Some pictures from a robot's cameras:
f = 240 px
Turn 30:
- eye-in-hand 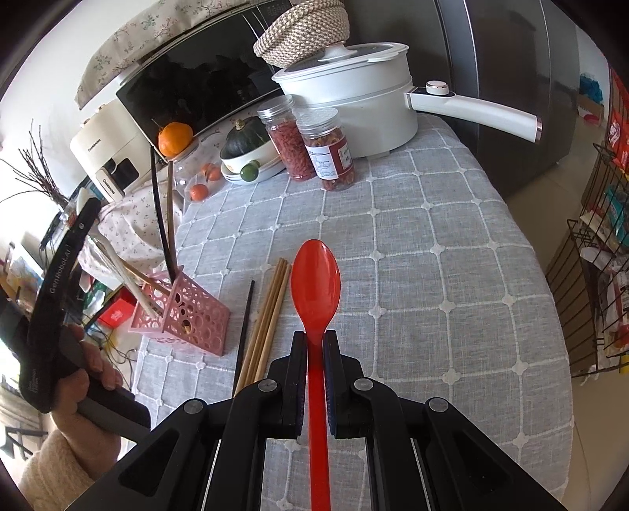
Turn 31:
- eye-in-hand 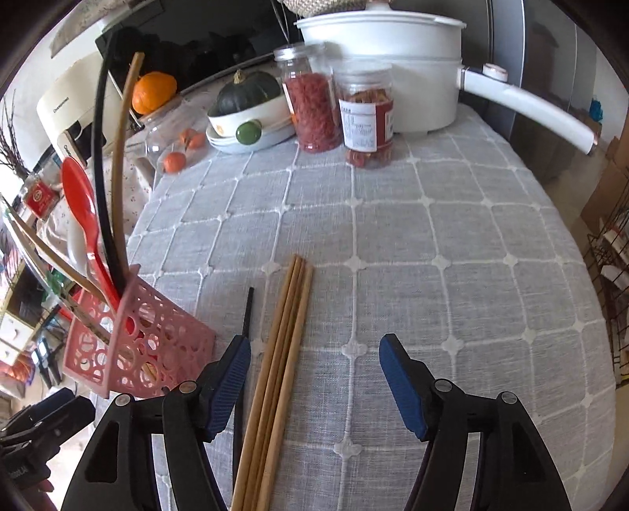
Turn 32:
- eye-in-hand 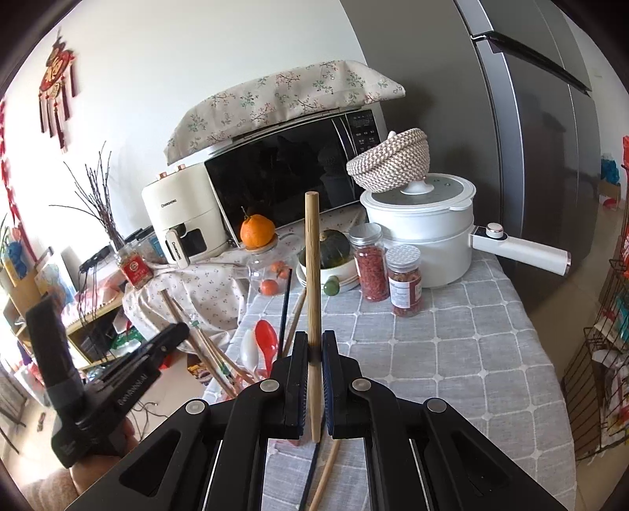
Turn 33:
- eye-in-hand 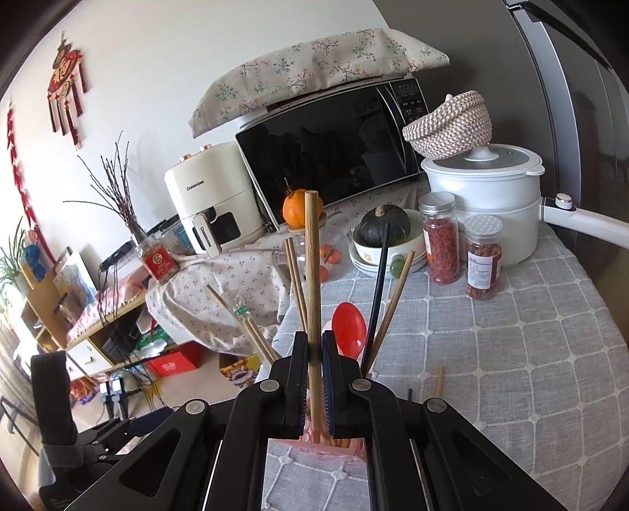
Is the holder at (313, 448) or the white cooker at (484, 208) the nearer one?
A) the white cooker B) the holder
B)
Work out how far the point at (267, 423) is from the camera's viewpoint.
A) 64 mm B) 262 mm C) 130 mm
A)
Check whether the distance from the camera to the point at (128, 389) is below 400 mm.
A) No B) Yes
A)
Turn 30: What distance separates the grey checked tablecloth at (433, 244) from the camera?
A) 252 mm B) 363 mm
A)
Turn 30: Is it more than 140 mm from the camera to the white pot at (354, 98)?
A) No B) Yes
B)
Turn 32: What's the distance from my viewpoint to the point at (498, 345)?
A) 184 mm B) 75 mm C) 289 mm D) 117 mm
C)
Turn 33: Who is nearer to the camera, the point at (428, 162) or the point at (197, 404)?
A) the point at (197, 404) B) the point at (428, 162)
A)
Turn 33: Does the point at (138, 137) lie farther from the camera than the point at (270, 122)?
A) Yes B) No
A)
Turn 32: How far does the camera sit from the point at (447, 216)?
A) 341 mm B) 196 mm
A)
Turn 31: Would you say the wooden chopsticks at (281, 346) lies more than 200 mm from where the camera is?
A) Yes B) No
B)
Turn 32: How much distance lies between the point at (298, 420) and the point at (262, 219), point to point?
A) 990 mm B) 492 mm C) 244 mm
B)
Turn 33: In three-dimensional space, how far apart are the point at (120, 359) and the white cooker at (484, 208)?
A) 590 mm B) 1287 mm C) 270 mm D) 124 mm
B)
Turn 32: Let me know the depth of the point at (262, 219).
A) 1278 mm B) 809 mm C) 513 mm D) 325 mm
C)
